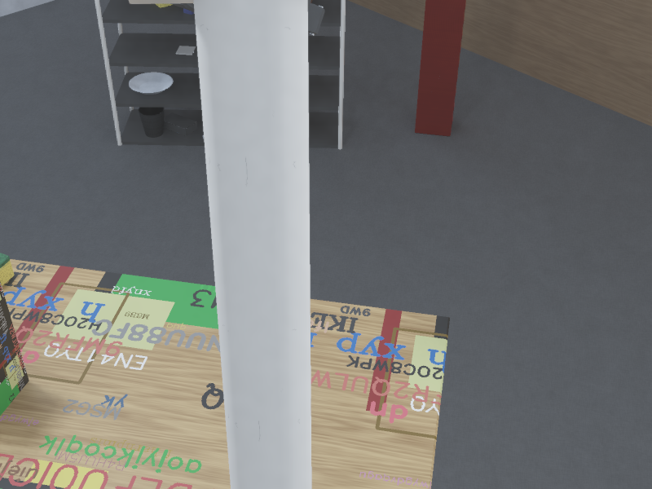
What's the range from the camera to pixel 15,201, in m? 2.61 m
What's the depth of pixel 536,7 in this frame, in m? 3.12 m
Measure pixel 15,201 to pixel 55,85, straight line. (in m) 0.73 m
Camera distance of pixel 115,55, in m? 2.73 m
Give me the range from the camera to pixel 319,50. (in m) 2.76 m
